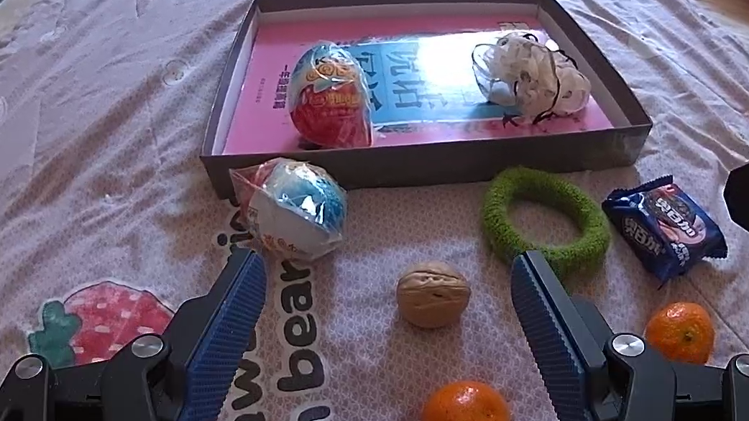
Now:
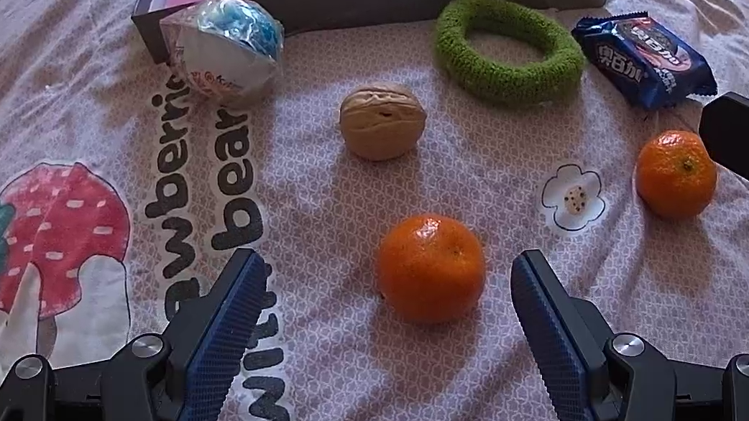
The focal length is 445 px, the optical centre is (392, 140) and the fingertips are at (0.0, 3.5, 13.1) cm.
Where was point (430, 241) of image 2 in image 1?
[468, 408]
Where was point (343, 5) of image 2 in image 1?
[399, 169]
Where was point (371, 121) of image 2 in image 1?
[425, 300]
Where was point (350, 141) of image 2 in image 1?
[404, 310]
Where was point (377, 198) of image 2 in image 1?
[424, 360]
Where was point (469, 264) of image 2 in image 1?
out of view
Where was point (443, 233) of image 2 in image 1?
[479, 400]
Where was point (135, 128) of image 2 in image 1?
[202, 266]
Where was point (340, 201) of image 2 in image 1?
[392, 361]
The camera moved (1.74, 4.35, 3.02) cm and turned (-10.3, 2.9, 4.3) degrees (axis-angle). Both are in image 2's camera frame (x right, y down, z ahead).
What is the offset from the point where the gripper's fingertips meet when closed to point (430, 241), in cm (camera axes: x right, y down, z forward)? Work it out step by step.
In image 1: (468, 408)
Lens distortion: too large to triangulate
Depth: about 14.5 cm
Right of the camera = (x - centre x) * depth / focal length = (430 - 392) * 14.5 / 445 = 1.2 cm
Down from the camera = (y - centre y) * depth / focal length = (241 - 140) * 14.5 / 445 = 3.3 cm
Offset = (right, down, depth) - fingertips = (1.2, 3.3, 14.5) - (0.0, 3.5, 13.1) = (1.2, -0.2, 1.4) cm
Between the fingers? maybe
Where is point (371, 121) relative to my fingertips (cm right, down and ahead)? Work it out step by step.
In image 1: (425, 300)
Lens distortion: too large to triangulate
Depth: about 17.4 cm
Right of the camera = (x - centre x) * depth / focal length = (371 - 392) * 17.4 / 445 = -0.8 cm
Down from the camera = (y - centre y) * depth / focal length = (121 - 140) * 17.4 / 445 = -0.7 cm
Offset = (right, down, depth) - fingertips = (-0.8, -0.7, 17.4) - (0.0, 3.5, 13.1) = (-0.8, -4.2, 4.3) cm
Between the fingers? no
